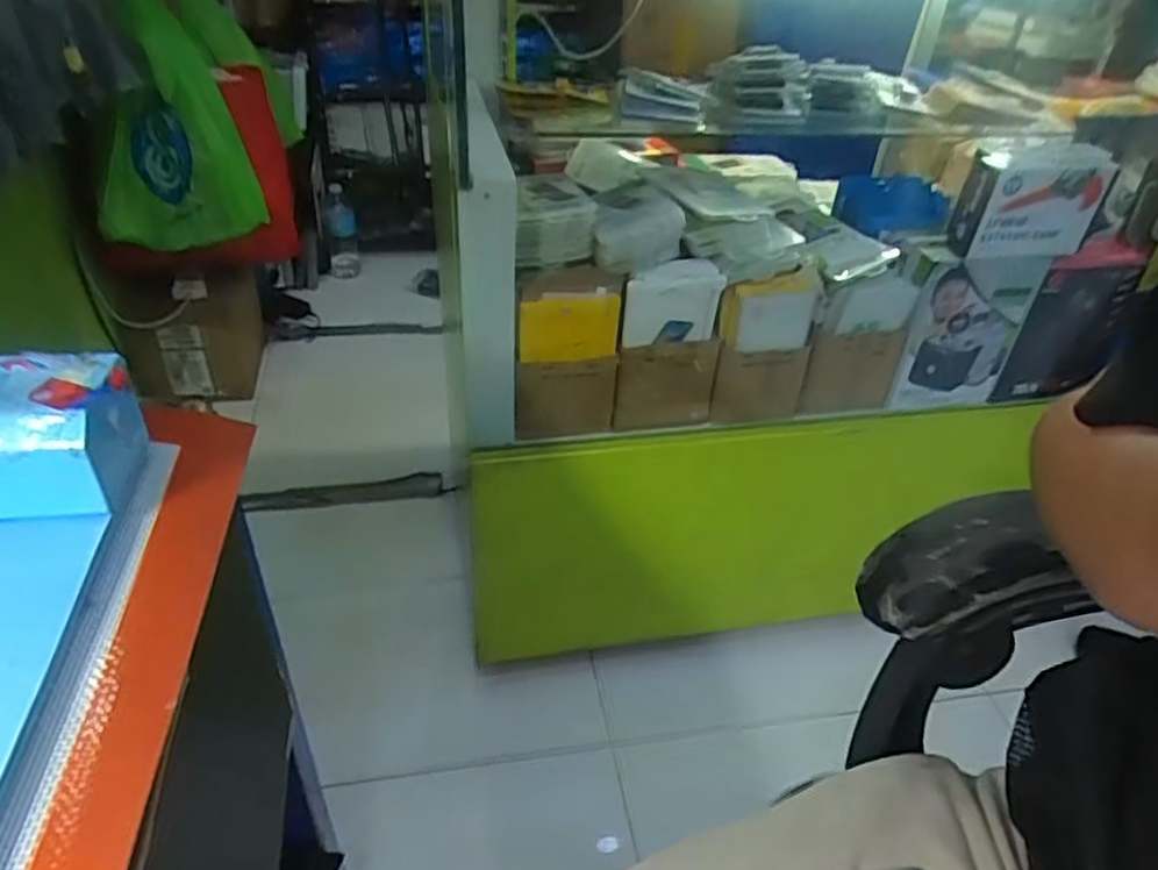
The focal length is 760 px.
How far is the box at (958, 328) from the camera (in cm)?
94.5
